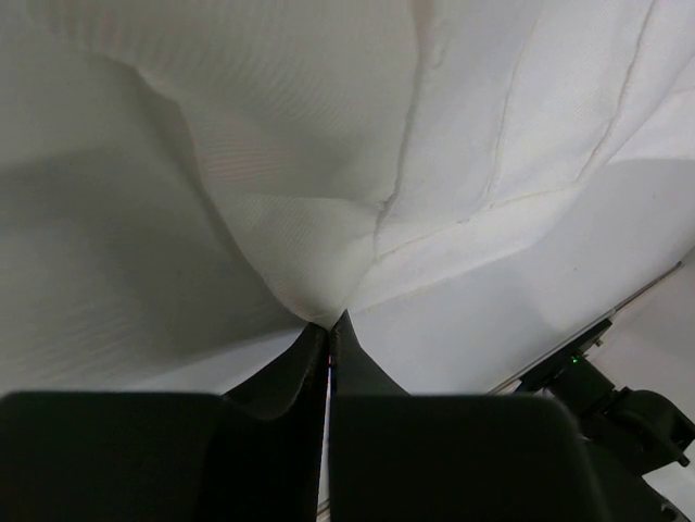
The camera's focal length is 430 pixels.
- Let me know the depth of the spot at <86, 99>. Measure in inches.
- 2.7 inches
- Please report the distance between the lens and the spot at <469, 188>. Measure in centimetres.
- 15.0 centimetres
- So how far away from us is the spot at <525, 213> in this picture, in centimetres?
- 19.1 centimetres
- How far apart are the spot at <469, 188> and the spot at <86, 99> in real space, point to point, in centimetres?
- 11.8 centimetres
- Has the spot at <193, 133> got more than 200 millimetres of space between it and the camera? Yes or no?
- No
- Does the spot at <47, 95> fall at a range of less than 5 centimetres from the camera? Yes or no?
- No
